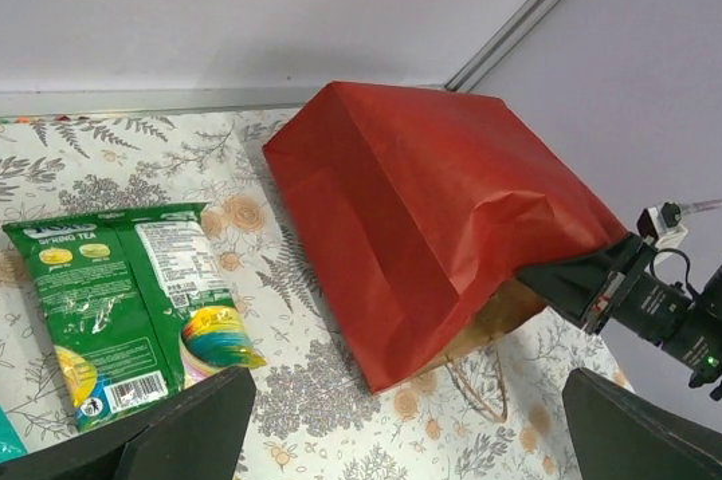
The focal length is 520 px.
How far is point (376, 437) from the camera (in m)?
0.477
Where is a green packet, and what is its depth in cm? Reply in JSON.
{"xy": [142, 319], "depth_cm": 36.4}
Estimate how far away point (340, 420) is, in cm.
46.1
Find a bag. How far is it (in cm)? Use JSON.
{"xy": [420, 192], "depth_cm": 45.3}
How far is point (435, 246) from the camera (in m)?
0.436
